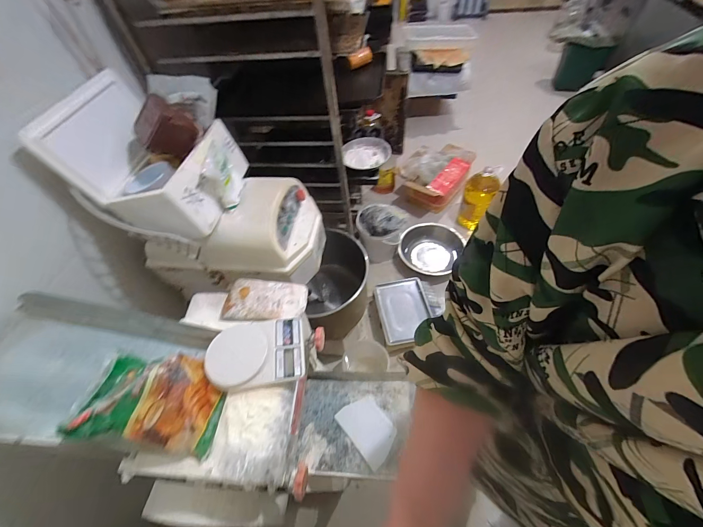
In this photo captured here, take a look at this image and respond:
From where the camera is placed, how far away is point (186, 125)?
2.618 ft

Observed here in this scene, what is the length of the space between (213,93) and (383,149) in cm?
69.2

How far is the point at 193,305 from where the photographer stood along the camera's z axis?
0.818m

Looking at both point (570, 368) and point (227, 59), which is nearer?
point (570, 368)

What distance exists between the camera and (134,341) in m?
0.750

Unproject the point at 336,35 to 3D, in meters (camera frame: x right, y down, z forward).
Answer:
(-0.049, -0.759, 0.996)

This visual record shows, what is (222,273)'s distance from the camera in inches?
38.24

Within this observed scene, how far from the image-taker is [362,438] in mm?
924

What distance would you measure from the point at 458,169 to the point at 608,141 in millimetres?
1920

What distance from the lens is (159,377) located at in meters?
0.630

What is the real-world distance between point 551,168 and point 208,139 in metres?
0.902

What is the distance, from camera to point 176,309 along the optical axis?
1088 millimetres

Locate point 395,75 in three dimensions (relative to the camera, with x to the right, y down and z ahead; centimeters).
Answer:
(27.6, -118.7, 188.1)

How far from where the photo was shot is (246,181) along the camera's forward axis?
0.966m

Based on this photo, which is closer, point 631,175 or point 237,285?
point 631,175

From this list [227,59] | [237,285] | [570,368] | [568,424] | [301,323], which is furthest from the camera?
[227,59]

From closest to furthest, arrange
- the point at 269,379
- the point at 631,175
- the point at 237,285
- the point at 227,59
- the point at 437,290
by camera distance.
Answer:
1. the point at 631,175
2. the point at 269,379
3. the point at 237,285
4. the point at 227,59
5. the point at 437,290

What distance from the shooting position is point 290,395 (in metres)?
0.672

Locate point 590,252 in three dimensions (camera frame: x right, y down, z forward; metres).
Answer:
(0.145, -0.007, 0.181)

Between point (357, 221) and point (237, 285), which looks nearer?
point (237, 285)

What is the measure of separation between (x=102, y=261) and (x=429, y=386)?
3.368 ft

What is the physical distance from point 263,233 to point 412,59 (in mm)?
1893

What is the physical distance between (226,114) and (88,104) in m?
0.453
